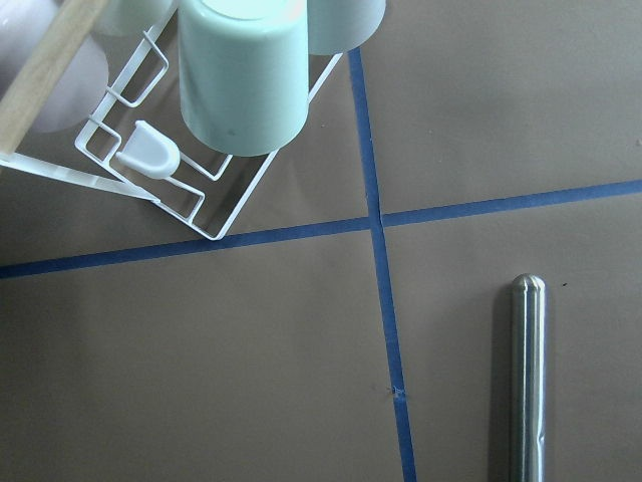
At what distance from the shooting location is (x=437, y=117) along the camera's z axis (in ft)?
1.169

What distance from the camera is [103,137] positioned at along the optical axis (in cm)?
36.0

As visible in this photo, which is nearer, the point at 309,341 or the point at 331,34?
the point at 331,34

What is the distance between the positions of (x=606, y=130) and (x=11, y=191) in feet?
1.515

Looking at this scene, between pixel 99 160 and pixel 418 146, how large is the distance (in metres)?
0.245

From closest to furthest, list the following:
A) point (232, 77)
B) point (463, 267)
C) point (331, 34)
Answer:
point (232, 77) → point (331, 34) → point (463, 267)

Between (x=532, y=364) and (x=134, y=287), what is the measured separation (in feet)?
1.005

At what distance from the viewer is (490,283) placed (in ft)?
1.171

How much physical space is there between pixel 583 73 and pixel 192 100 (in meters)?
0.293

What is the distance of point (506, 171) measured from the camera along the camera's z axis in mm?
356

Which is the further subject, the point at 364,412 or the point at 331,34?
the point at 364,412

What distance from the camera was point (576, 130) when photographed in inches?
13.93

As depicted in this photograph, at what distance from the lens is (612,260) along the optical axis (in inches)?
13.96

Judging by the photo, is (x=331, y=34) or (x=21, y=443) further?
(x=21, y=443)

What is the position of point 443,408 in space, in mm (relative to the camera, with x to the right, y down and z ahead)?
(94, 126, 359)

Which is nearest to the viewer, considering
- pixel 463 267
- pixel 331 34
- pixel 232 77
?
pixel 232 77

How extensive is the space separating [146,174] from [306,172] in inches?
6.63

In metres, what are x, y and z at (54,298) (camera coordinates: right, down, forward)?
(-0.209, 0.043, 0.365)

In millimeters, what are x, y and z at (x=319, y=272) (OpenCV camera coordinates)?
(-2, 22, 360)

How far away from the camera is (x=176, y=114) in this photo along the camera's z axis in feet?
1.178

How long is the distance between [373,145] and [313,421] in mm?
218

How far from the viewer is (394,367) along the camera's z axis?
36.0cm

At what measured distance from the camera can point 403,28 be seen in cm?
35.6
